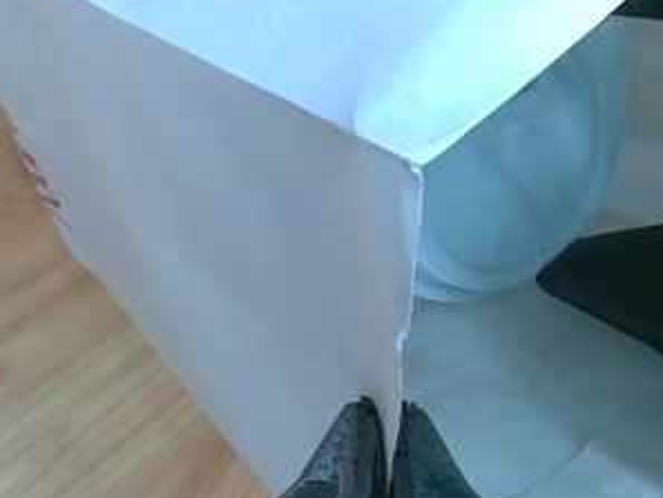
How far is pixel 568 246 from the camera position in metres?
0.249

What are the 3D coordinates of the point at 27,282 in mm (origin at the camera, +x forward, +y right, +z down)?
(356, -109, 13)

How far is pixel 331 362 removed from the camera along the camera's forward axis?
0.151 m

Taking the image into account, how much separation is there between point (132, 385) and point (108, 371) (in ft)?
0.033

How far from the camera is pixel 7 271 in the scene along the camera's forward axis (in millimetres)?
355

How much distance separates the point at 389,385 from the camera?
0.132 meters

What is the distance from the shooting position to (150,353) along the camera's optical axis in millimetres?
364

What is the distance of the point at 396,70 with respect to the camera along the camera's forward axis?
0.370ft

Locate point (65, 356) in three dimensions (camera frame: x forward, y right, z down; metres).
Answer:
(0.355, -0.096, 0.039)

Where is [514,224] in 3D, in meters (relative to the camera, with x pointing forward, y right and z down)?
(0.244, 0.047, -0.006)

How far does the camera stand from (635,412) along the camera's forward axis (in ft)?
0.741

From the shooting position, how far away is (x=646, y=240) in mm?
239

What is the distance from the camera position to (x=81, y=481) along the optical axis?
349 millimetres

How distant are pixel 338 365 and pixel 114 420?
0.745 feet
